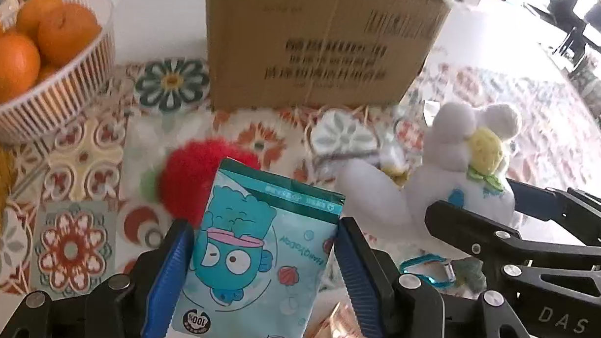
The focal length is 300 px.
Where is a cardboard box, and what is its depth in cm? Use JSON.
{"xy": [309, 20], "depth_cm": 23.7}
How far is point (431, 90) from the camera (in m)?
0.39
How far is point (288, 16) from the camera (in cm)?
23.2
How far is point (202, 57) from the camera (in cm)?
37.5
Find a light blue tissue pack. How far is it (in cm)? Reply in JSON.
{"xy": [262, 246], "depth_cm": 10.7}
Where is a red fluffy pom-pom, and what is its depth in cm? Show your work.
Location: (191, 166)
Edge pixels: (165, 208), (233, 143)
Size in the image = √((233 - 165)² + (208 - 143)²) = 94 px
Real size ≈ 7.2 cm
Distance from the camera = focal length × real size / size in the image = 300 × 7.2 / 94 = 23.0 cm
